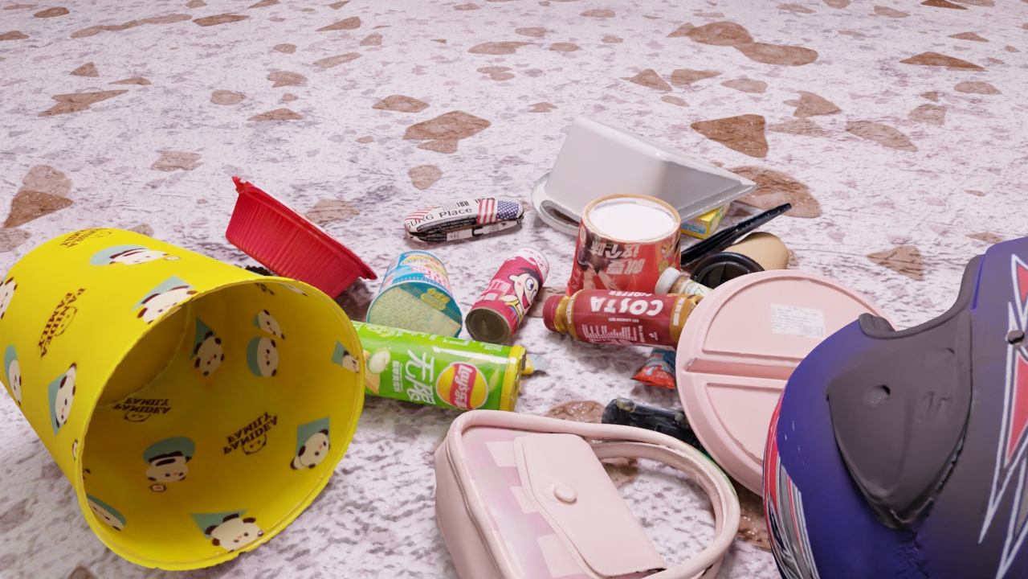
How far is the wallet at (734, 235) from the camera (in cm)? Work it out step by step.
Opposite edges: (680, 261), (790, 204)
Physical size ≈ 14.9 cm
Size in pixels = sqrt((790 - 680)^2 + (261 - 204)^2) = 124 px
Focal length ≈ 740 px
Distance = focal length * physical size / size in pixels = 740 * 14.9 / 124 = 88.9 cm
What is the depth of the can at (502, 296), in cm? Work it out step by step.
Opposite edges: (537, 250), (479, 341)
Physical size ≈ 12.1 cm
Size in pixels = sqrt((537 - 479)^2 + (341 - 250)^2) = 108 px
Distance = focal length * physical size / size in pixels = 740 * 12.1 / 108 = 82.9 cm
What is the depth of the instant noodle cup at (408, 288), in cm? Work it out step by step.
Opposite edges: (365, 318), (463, 318)
Physical size ≈ 10.5 cm
Size in pixels = 463 - 365 = 98 px
Distance = focal length * physical size / size in pixels = 740 * 10.5 / 98 = 79.3 cm
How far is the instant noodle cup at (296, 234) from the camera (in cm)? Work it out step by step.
Opposite edges: (233, 181), (376, 275)
Physical size ≈ 19.1 cm
Size in pixels = sqrt((376 - 233)^2 + (275 - 181)^2) = 171 px
Distance = focal length * physical size / size in pixels = 740 * 19.1 / 171 = 82.7 cm
